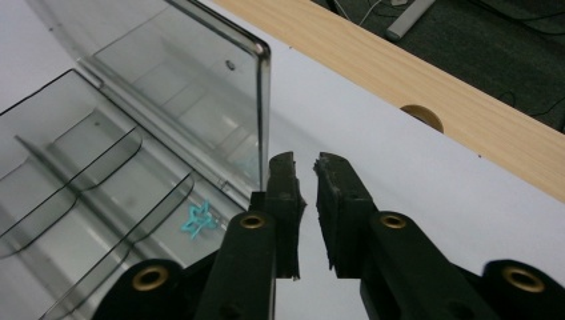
Of the two, pixel (529,154) and pixel (439,67), the one nearest the camera is pixel (529,154).
The depth at pixel (103,286) is 0.190 m.
The distance from the camera to pixel (417,198) is 0.229 m.
The distance between the lens and pixel (37,262) is 0.195 m.
The estimated depth of pixel (507,34) from the camera is 1.247 m.
Relative to the camera, pixel (267,231) sits at a depth of 0.068 m.
Between pixel (267,231) and pixel (103,286), the distance is 0.181 m.
